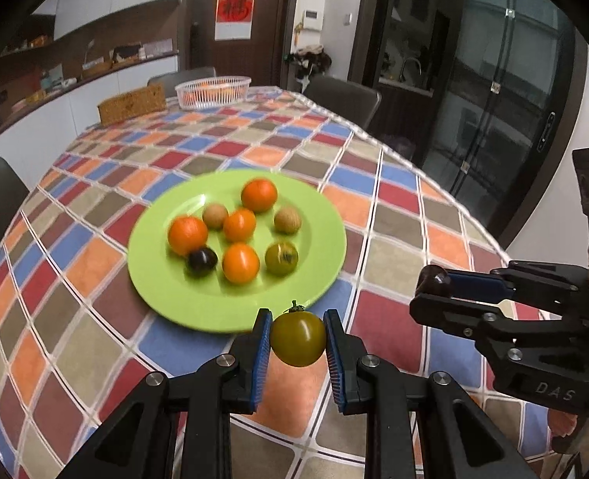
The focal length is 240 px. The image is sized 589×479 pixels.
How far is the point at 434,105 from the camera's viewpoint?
104.4cm

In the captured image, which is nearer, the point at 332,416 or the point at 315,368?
the point at 332,416

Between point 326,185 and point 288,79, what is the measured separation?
2096 millimetres

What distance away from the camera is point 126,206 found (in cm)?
27.0

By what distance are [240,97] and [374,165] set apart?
542mm

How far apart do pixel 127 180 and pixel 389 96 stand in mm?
2178

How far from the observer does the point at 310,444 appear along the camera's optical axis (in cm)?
11.5

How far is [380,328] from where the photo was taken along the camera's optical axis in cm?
18.3

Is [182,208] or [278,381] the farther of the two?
[182,208]

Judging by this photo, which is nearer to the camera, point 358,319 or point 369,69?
point 358,319

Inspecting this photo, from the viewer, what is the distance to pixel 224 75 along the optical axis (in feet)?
5.885

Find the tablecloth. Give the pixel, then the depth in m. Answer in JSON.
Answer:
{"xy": [394, 224], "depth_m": 0.287}

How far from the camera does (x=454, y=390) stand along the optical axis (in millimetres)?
54

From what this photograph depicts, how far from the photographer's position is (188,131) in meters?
0.469

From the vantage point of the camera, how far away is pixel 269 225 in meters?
0.253

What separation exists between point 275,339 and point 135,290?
161 millimetres

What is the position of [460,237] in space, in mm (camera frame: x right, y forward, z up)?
(239, 286, 6)

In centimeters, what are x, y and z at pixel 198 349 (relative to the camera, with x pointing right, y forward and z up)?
(-7.3, 15.6, -8.2)
